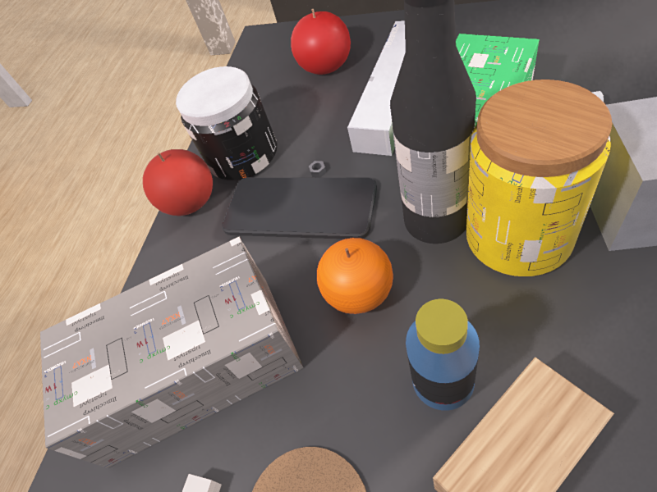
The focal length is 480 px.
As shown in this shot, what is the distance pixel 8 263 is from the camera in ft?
5.699

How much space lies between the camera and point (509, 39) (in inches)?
18.82

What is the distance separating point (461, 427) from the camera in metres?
0.339

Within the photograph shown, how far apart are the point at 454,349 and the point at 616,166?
0.206 m

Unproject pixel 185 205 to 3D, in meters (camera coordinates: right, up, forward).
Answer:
(-0.145, 0.041, 0.482)

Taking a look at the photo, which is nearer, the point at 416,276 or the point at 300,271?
the point at 416,276

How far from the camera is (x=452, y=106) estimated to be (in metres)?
0.313

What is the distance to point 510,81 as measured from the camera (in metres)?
0.443

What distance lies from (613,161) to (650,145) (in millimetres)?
29

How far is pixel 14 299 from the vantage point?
1.629 meters

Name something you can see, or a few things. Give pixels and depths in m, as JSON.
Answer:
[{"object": "bottle", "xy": [443, 355], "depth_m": 0.283}, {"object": "jar", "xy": [227, 122], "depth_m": 0.468}, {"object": "block", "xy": [526, 437], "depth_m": 0.288}, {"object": "box", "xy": [162, 357], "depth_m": 0.337}]

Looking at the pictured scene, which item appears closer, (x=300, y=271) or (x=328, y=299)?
(x=328, y=299)

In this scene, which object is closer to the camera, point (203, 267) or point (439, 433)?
point (439, 433)

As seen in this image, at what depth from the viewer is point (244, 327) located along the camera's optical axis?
0.337m

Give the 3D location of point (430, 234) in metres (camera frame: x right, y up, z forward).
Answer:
(0.091, 0.010, 0.422)

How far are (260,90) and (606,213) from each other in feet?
1.410

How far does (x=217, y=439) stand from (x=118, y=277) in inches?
53.81

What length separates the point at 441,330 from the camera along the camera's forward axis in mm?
276
